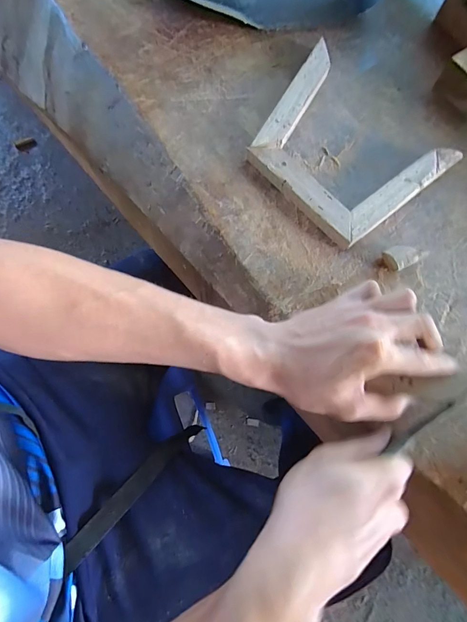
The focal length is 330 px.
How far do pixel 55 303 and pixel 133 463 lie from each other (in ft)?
0.882

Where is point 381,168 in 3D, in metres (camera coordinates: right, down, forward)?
(0.156, -0.151, 0.356)

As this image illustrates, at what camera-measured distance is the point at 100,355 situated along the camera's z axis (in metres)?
0.257

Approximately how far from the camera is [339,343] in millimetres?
247

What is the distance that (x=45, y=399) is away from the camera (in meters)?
0.403

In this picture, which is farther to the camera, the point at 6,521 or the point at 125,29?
the point at 125,29

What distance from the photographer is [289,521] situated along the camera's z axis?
0.220 meters

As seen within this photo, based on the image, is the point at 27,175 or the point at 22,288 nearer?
the point at 22,288

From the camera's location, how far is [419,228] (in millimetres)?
342

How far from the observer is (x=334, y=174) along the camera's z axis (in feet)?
1.162

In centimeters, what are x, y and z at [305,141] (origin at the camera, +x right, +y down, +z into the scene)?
(7.6, -18.2, 35.8)

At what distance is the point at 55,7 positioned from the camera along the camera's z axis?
404mm

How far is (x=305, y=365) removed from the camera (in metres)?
0.252

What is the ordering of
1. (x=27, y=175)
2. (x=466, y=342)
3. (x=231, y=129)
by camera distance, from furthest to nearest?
(x=27, y=175), (x=231, y=129), (x=466, y=342)

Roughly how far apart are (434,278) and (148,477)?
391mm

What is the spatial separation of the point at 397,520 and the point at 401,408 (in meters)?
0.078

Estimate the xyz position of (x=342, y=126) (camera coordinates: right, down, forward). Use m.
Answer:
(0.118, -0.201, 0.365)

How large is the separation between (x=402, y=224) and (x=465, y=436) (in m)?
0.206

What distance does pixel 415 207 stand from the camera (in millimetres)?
347

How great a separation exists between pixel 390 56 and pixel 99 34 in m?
0.337

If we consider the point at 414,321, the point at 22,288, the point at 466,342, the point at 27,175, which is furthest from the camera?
the point at 27,175

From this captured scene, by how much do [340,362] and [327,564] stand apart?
5.00 inches

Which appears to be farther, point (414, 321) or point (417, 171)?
point (417, 171)
